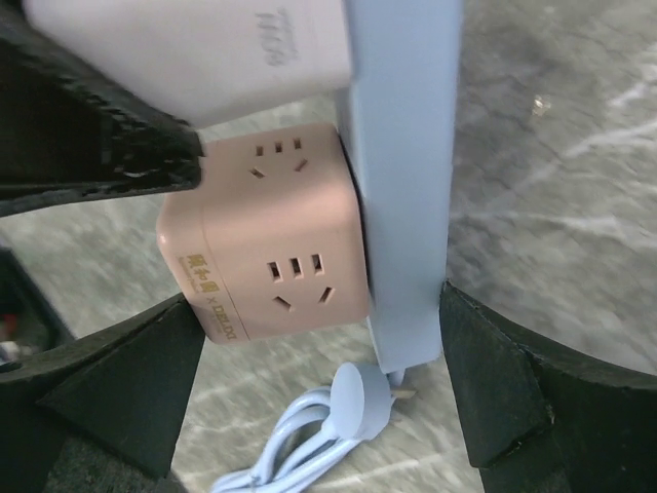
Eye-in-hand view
Prompt: Printing this photo line by line beginning at the top, would the adapter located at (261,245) start printing earlier than the white charger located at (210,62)?
Response: no

Prompt: Which way should the gripper drift, left or right, to steer clear of the white charger?
Response: right

Prompt: If the image were cropped to keep only x >= width / 2, would the white charger be cut out?
Response: yes

